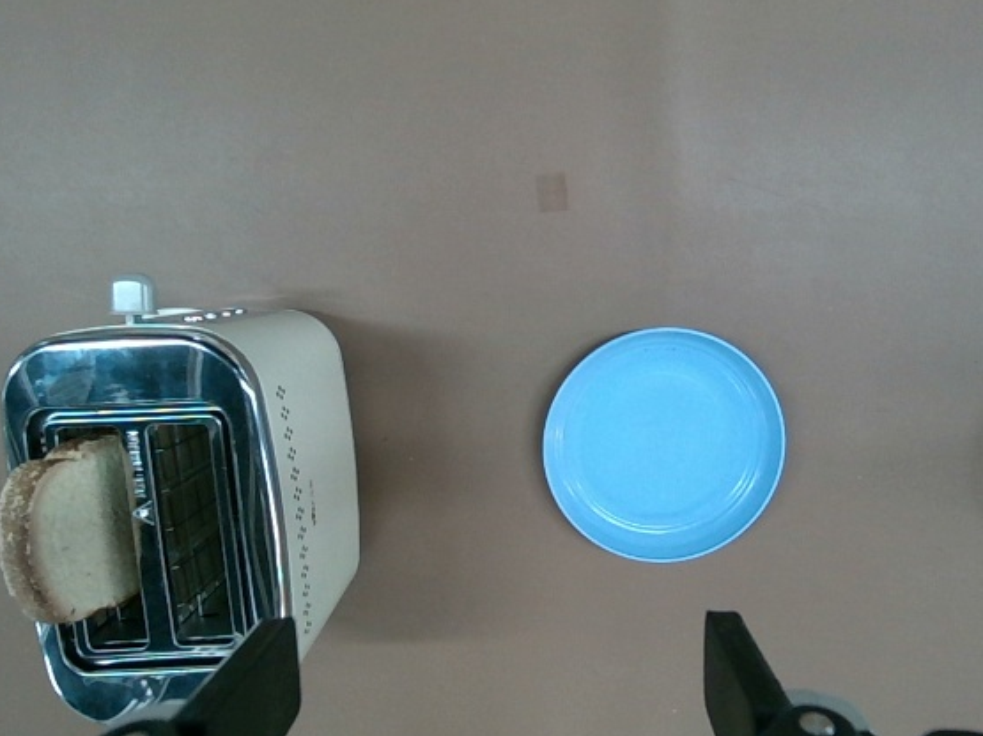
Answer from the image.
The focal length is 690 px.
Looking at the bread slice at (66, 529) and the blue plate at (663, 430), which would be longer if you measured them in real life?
blue plate
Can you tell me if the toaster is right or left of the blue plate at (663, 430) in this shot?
left
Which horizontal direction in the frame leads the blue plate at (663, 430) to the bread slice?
left
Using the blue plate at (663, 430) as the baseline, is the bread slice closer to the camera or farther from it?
closer
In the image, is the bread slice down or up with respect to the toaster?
down
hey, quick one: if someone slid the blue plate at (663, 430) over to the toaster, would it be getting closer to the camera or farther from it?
closer
